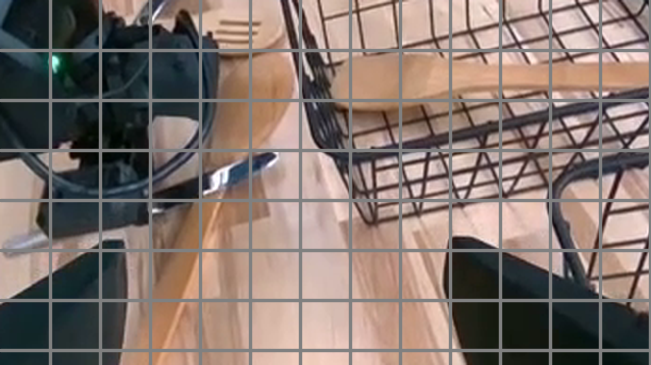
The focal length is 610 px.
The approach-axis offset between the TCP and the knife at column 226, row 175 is thirty-two centimetres.
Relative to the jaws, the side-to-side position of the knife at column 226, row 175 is two centimetres to the left.
